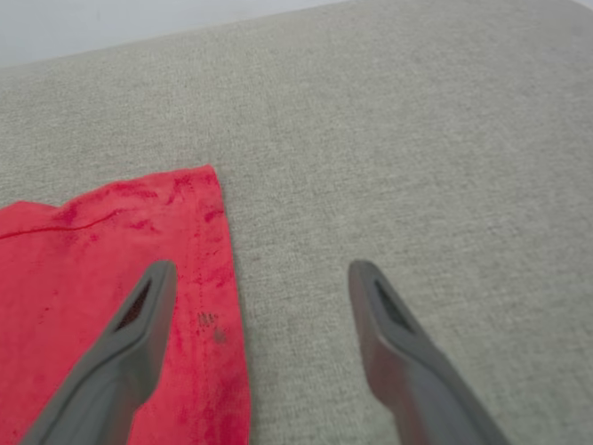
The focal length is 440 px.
I need to know which is nearer the camera, point [112, 130] or point [551, 364]. Reply in plain English. Answer: The closer one is point [551, 364].
If I'm looking through this camera, how far away is point [554, 344]? Reply in plain English. Answer: Roughly 5.7 inches from the viewpoint.
Tell me how far into the scene point [506, 68] sits, measured from the camera. Reply in plain English. Answer: It's roughly 10.1 inches from the lens.
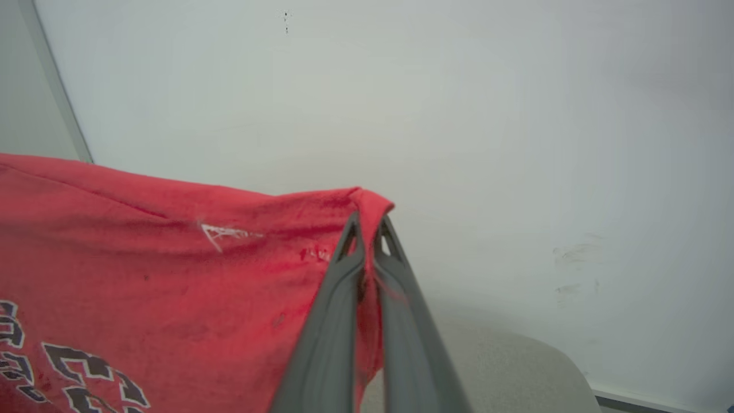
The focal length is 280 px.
I need to know which is nearer the camera, point [606, 102] or point [284, 83]. Reply in plain English. Answer: The closer one is point [606, 102].
If I'm looking through this camera, how far away is point [421, 149]? Reply in plain English. Answer: Roughly 22.8 inches from the viewpoint.
Tell me how far into the scene point [402, 110] sits, measured from the camera. Reply in plain English. Answer: It's roughly 21.9 inches from the lens.
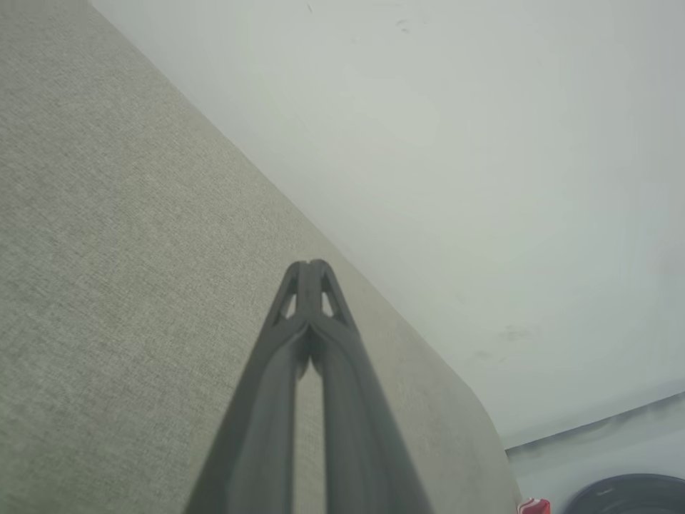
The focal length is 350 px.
I need to know which is nearer the camera, point [485, 24] or point [594, 340]. Reply in plain English. Answer: The closer one is point [485, 24].
If I'm looking through this camera, how far away is point [439, 470]? Reply in plain English. Answer: Roughly 14.3 inches from the viewpoint.
Tell me how far into the scene point [44, 482] sits, measured from the camera. Reply in plain English. Answer: It's roughly 5.1 inches from the lens.
